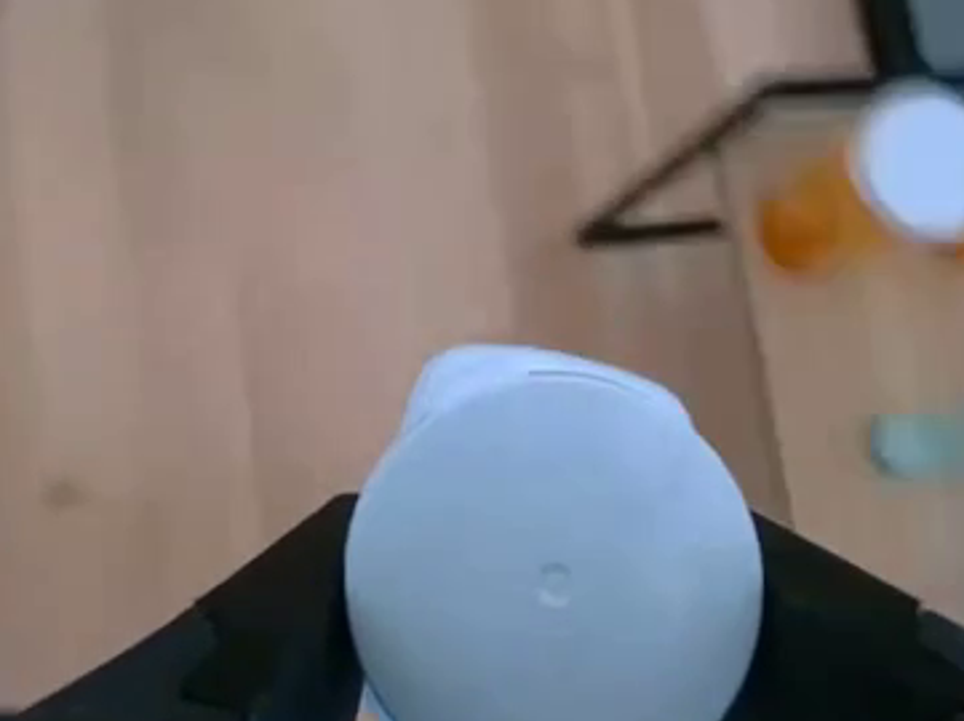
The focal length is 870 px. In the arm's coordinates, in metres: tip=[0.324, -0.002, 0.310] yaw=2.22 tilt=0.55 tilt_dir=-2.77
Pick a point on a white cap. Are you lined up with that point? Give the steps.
White cap: at (554, 567)
Going straight down, the gripper lands at: (527, 529)
Error right in the image ≈ -0.005 m, ignoring height (the point only appears right of the landing spot because of the viewpoint)
Error up in the image ≈ -0.004 m
Image right, in the arm's axes = (cos(yaw), sin(yaw)) = (cos(2.22), sin(2.22)) = (-0.605, 0.797)
Image up, in the arm's axes = (-sin(yaw), cos(yaw)) = (-0.797, -0.605)
Move = error right × image right + error up × image up = -0.005 × (-0.605, 0.797) + (-0.004) × (-0.797, -0.605) = (0.006, -0.002) m
Goal = tip + move = (0.324, -0.002) + (0.006, -0.002) = (0.330, -0.004) m
Length of the move = √(0.006² + (-0.002)²) = 0.006 m
Lined up (within 0.02 m)? 0.006 < 0.02, so yes
